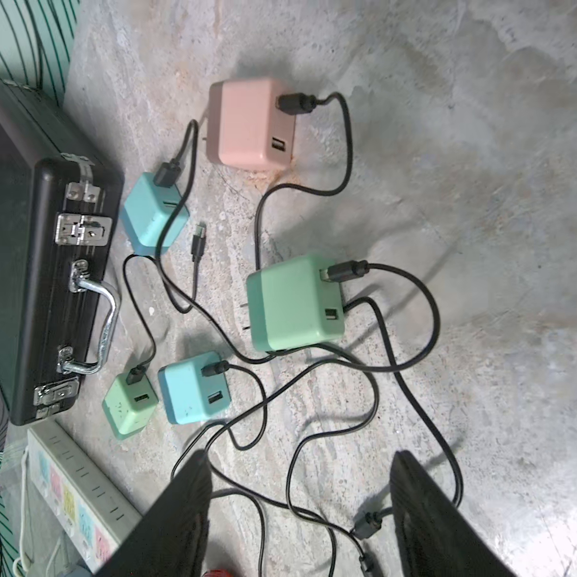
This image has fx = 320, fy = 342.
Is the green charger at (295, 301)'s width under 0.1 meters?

yes

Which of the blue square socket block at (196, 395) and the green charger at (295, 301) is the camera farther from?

the blue square socket block

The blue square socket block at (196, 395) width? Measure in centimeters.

about 4.8 centimeters

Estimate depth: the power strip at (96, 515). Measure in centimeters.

about 33.2 centimeters

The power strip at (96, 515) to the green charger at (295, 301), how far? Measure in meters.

about 0.339 meters

